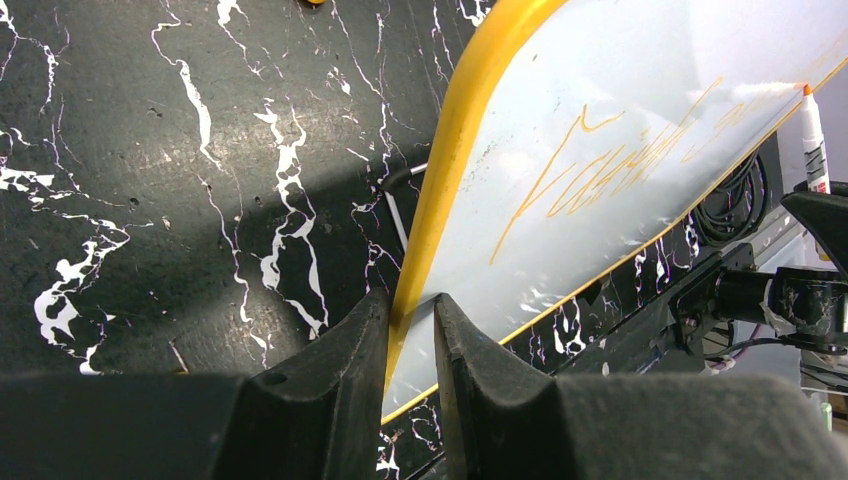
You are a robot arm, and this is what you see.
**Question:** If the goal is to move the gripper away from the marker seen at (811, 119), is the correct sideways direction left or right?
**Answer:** Left

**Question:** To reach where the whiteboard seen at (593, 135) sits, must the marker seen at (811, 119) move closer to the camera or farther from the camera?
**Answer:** Closer

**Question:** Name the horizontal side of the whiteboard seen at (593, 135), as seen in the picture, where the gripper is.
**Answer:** Left

